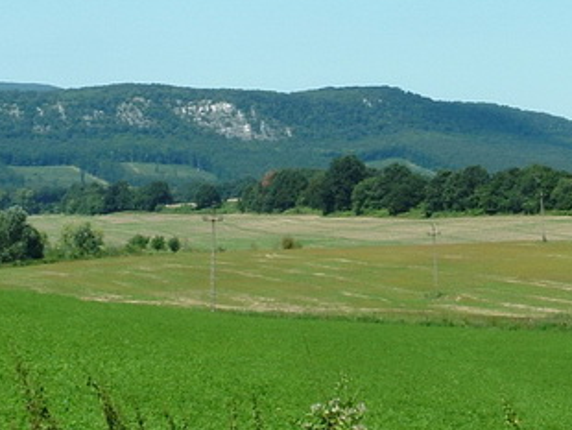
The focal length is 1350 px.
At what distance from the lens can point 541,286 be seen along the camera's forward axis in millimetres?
72105

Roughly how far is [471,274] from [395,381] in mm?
46580

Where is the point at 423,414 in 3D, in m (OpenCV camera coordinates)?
(2.77, 4.04, 28.04)

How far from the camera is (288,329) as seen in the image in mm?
45074

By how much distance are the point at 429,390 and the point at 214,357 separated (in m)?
5.34

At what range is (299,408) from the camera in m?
26.1

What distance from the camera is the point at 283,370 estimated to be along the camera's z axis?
32.4 metres

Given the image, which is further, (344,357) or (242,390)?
(344,357)

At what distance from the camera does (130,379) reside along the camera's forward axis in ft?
91.4

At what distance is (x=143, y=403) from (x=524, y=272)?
5716 centimetres

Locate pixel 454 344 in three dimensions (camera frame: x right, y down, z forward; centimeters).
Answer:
(542, 416, 4450)

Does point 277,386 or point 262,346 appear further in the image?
point 262,346

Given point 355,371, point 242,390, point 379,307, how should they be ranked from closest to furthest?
point 242,390 → point 355,371 → point 379,307

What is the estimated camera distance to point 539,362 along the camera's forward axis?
40269mm

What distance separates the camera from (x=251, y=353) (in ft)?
117

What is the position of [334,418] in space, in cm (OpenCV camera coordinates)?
(33, 139, 938)

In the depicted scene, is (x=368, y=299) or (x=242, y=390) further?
(x=368, y=299)

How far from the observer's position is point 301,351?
37690 mm

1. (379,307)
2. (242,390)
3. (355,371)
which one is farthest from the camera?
(379,307)

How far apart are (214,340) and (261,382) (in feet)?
27.7

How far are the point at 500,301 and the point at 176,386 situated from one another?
39.9 meters

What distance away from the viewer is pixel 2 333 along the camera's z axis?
30.7m

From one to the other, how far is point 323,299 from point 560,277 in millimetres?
16280
